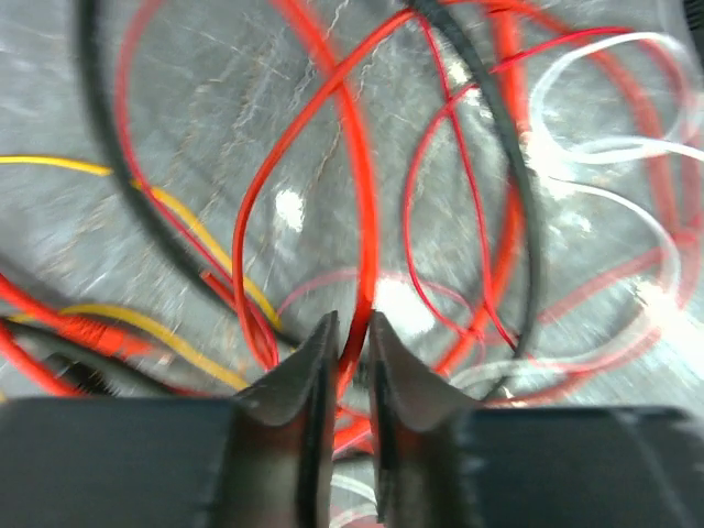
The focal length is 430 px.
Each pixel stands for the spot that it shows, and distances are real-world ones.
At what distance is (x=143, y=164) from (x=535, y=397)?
0.19 meters

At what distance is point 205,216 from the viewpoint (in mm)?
163

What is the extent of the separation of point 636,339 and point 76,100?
0.24 meters

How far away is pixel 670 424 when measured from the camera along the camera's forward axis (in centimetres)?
3.2

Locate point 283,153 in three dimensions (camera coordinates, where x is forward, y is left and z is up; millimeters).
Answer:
(154, 27, 40)

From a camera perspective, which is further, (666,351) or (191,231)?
(666,351)

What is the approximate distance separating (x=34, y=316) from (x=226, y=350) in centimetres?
7.9

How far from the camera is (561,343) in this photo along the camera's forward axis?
0.19 meters

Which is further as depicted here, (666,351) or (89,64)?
(666,351)

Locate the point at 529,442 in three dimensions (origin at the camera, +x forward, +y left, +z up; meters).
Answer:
(0.031, -0.013, -0.013)

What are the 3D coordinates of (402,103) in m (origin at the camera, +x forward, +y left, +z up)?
(0.148, -0.015, 0.056)

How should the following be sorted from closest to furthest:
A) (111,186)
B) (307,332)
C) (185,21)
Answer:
(185,21) < (111,186) < (307,332)

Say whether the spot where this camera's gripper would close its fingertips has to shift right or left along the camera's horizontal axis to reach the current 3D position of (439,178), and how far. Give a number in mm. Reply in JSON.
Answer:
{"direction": "right", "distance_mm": 31}

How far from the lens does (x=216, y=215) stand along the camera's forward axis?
0.16 m

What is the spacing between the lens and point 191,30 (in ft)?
0.45

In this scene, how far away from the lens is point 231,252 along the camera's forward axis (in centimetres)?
16.9

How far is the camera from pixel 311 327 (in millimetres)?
183

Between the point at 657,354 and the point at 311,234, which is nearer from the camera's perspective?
the point at 311,234

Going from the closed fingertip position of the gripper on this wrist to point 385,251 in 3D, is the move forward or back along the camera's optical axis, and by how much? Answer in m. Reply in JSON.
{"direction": "forward", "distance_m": 0.019}

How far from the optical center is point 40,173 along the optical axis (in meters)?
0.16

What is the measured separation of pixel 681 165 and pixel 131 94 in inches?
7.80

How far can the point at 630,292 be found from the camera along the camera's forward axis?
0.584ft

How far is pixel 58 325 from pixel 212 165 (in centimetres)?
9.7

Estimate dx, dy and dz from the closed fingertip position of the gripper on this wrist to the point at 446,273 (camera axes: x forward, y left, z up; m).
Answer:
(0.023, -0.037, 0.015)

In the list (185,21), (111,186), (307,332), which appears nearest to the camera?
(185,21)

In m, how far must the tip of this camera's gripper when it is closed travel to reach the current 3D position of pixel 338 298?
0.03

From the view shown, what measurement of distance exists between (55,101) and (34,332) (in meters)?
0.10
